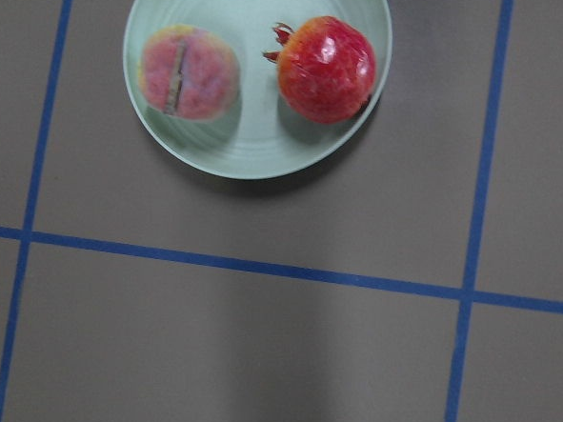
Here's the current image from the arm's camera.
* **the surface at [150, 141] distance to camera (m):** 0.411
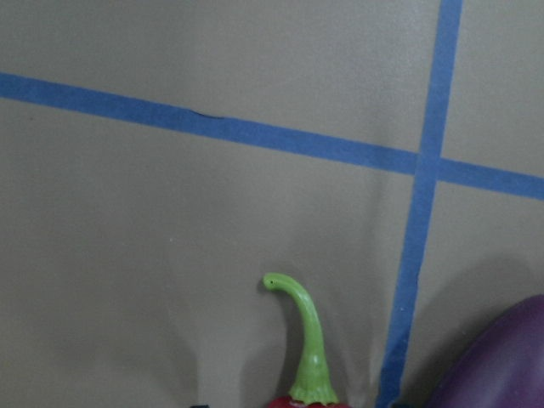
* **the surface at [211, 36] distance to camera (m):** 0.164
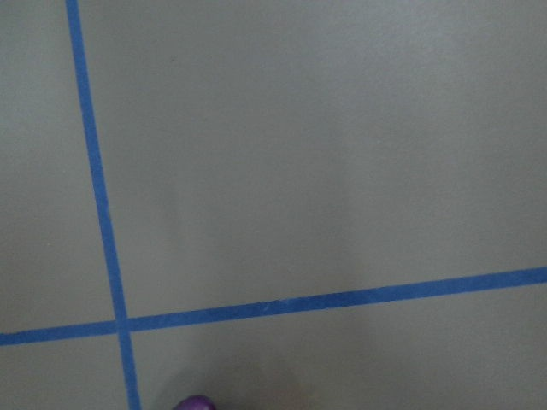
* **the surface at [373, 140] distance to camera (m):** 0.260
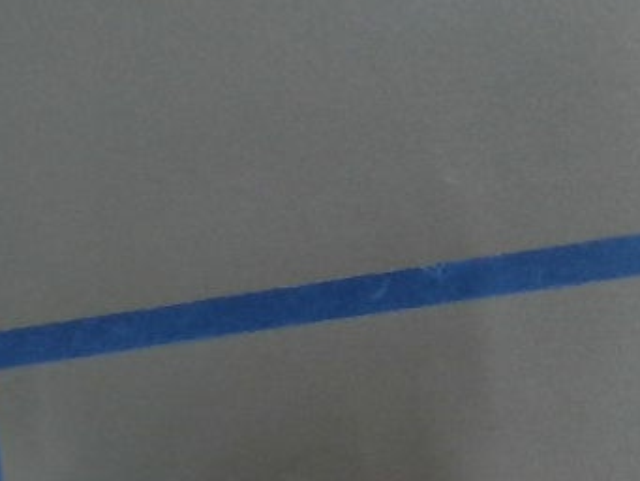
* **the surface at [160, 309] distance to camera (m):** 0.220
